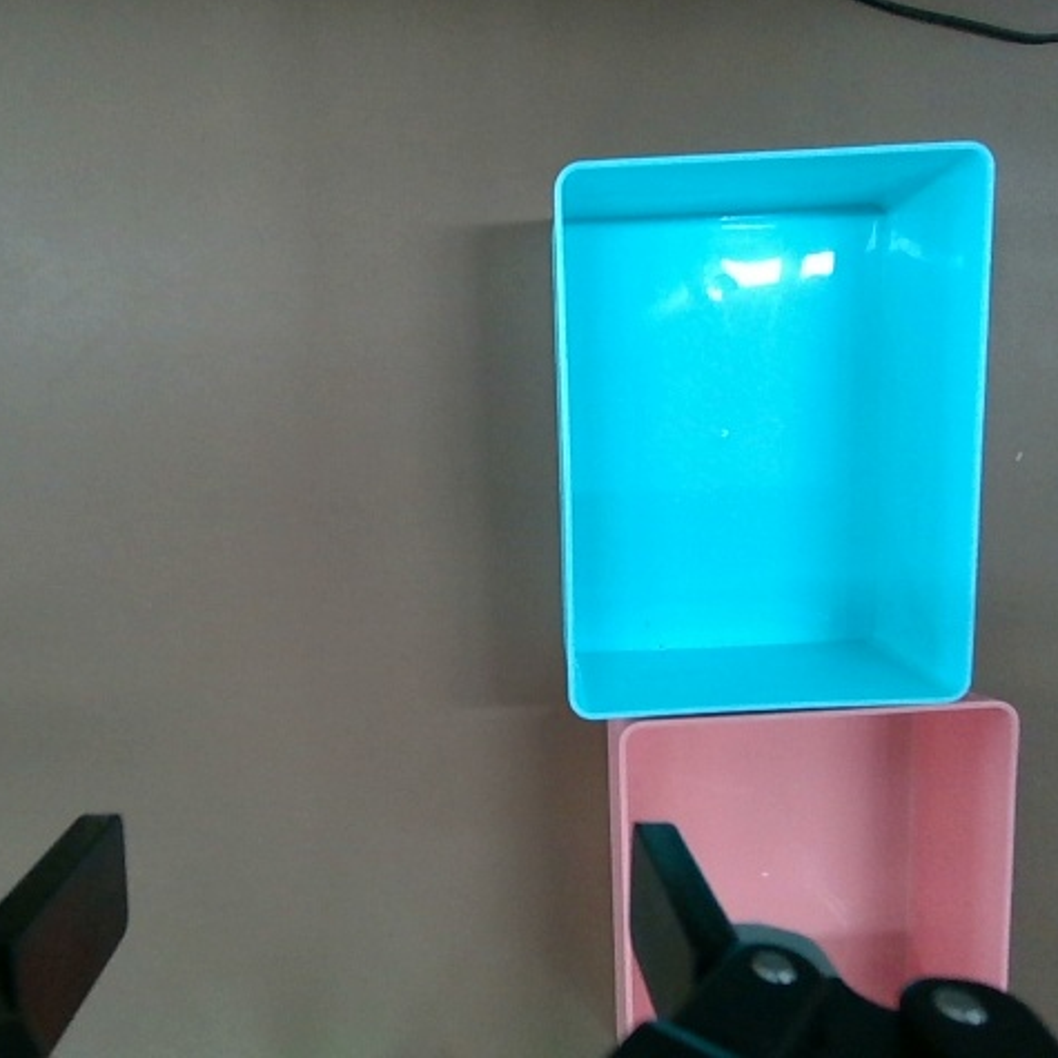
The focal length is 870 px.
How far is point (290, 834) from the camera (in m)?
0.638
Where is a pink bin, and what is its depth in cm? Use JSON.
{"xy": [854, 829], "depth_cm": 62.9}
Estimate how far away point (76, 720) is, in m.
0.626
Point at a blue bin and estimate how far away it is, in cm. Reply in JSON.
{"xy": [771, 312], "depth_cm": 57.8}
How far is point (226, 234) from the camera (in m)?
0.575
